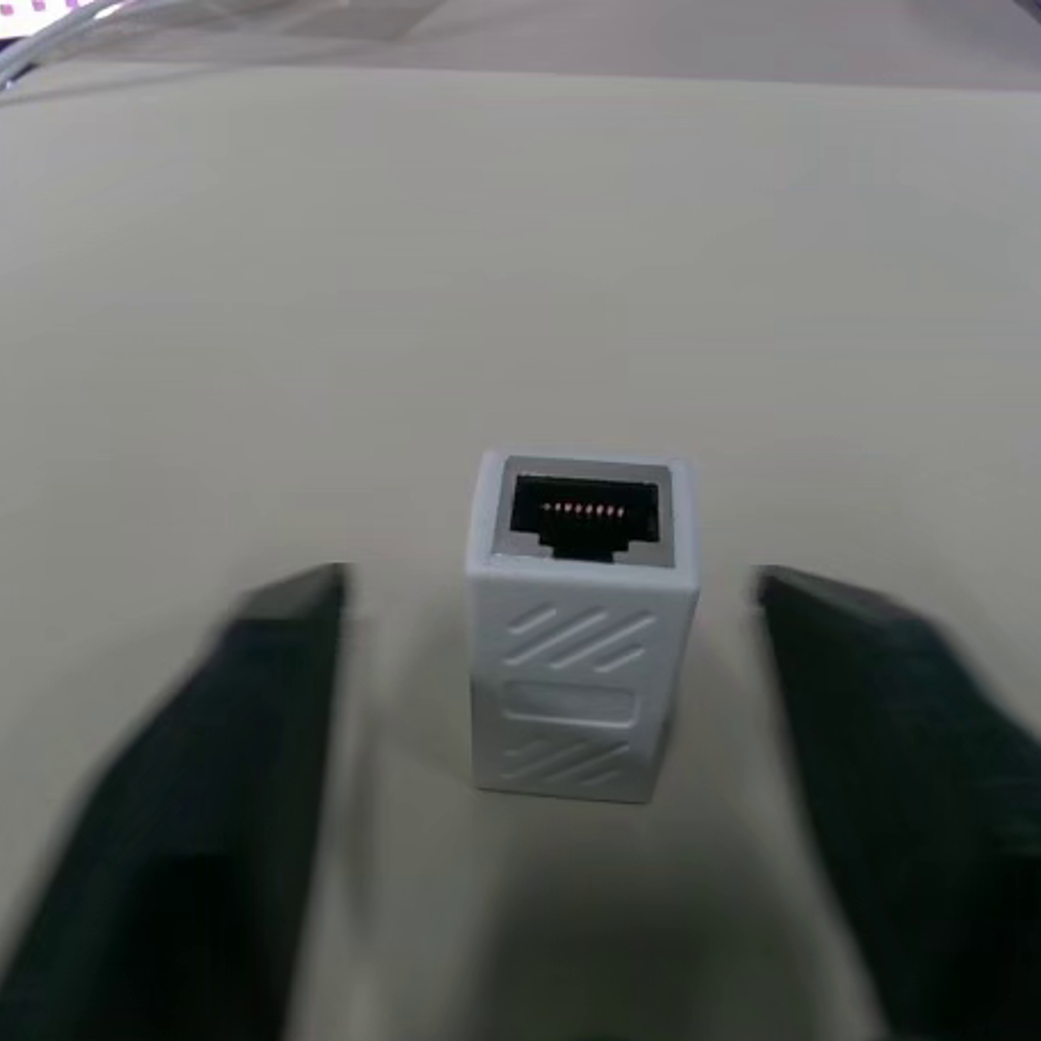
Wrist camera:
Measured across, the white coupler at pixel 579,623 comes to 2.1 centimeters.
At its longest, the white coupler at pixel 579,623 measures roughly 4.0 centimeters.
